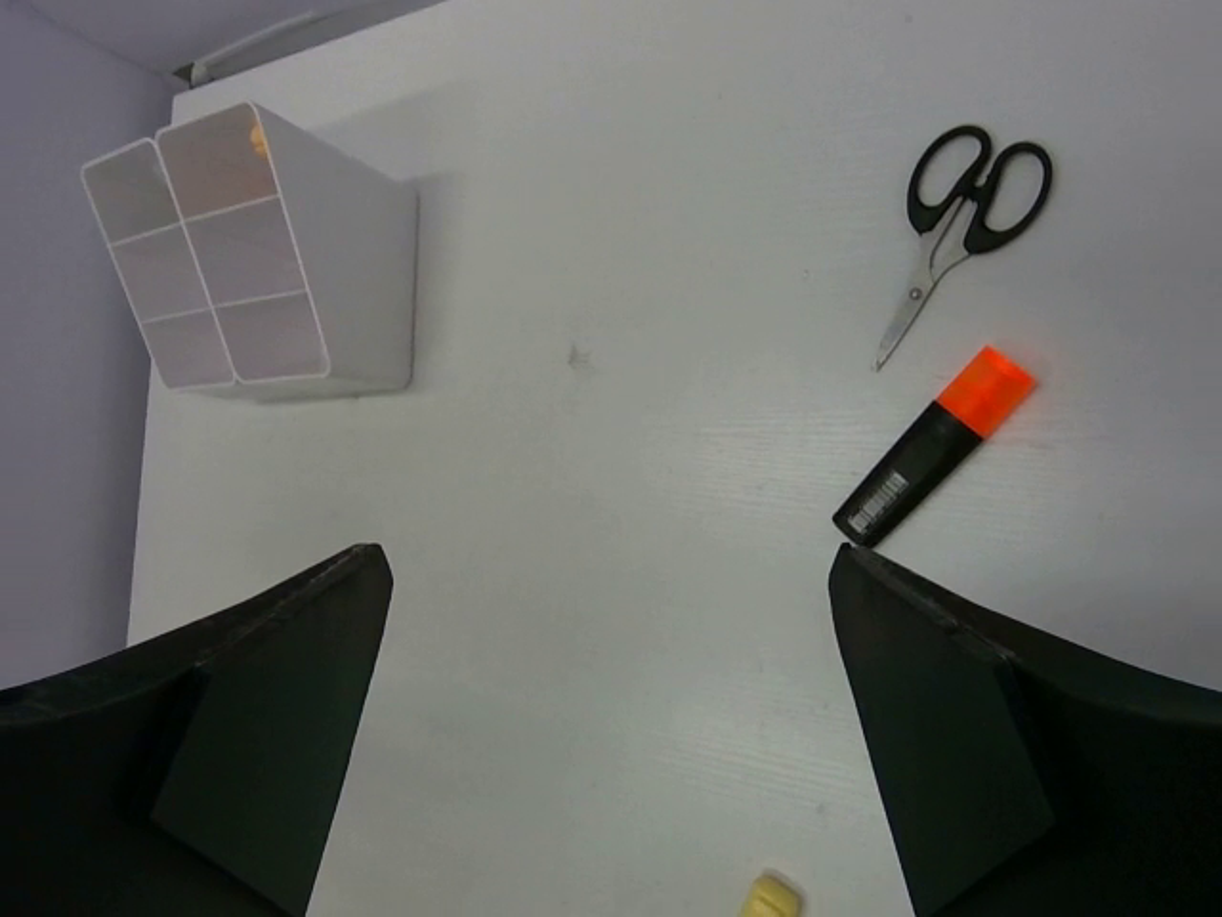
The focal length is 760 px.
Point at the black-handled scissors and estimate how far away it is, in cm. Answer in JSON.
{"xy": [930, 220], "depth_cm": 34.8}
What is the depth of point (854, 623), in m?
0.13
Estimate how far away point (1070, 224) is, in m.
0.32
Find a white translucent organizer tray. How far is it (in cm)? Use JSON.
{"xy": [260, 247], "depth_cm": 51.5}
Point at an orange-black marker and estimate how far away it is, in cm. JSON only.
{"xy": [974, 405], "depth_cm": 32.4}
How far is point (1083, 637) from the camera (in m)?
0.31
